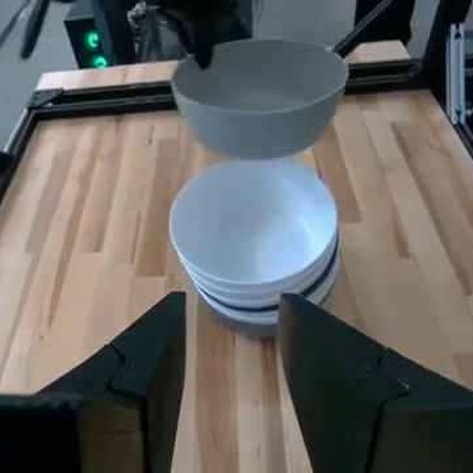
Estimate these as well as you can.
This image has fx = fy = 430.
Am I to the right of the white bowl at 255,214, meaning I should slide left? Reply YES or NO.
NO

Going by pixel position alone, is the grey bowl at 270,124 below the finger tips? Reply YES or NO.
NO.

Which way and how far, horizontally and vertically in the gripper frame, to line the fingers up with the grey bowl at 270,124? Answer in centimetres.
Shift 4.5 centimetres right and 2.5 centimetres up.

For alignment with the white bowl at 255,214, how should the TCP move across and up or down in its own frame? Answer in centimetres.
You'd move 4.5 centimetres right and 7.2 centimetres down.

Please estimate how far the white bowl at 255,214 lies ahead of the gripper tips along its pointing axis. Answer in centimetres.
32.9 centimetres in the pointing direction.

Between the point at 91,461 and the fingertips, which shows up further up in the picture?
In the picture, the fingertips appear further up.

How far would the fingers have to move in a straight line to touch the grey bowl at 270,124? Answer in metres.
That's about 0.271 metres.

